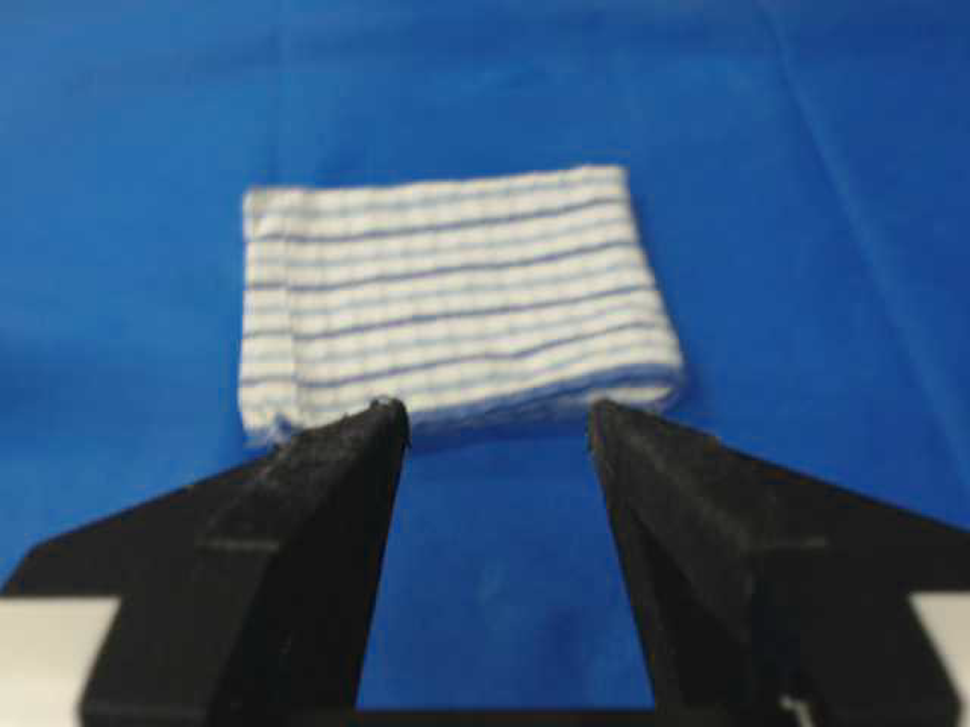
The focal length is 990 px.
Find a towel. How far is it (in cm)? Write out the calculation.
Position in the image: (453, 303)
Edges: (243, 316), (659, 288)
Size in pixels = sqrt((659 - 243)**2 + (316 - 288)**2) = 417 px
True size ~ 18.0 cm
Depth = focal length * true size / size in pixels = 990 * 18.0 / 417 = 42.7 cm
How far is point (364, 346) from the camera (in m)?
0.415
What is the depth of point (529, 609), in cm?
35.4
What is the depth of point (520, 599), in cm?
35.6
